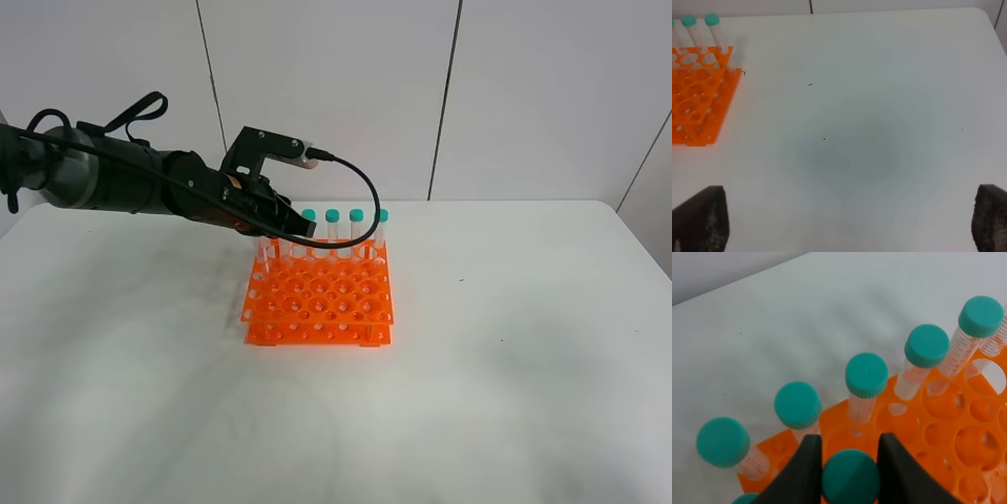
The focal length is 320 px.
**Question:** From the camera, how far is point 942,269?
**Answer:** Around 0.363 meters.

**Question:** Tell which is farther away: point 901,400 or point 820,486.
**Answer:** Point 901,400.

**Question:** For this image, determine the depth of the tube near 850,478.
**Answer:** Around 0.104 meters.

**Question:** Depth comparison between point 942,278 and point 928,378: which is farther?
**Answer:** Point 942,278.

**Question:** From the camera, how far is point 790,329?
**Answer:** Around 0.317 meters.

